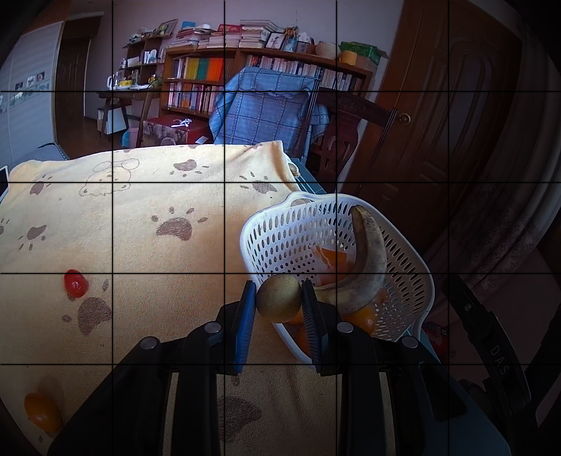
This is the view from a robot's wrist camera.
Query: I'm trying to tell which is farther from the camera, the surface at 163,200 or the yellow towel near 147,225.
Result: The surface at 163,200
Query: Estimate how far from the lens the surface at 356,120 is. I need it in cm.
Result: Approximately 85.7 cm
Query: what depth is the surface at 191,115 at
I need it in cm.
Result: Approximately 143.3 cm
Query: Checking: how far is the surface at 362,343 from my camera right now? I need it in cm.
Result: Approximately 6.4 cm
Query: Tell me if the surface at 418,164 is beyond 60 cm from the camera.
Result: Yes
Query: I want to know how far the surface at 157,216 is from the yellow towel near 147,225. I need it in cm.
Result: Approximately 2.0 cm
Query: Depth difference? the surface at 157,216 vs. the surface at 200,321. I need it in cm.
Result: Approximately 7.5 cm
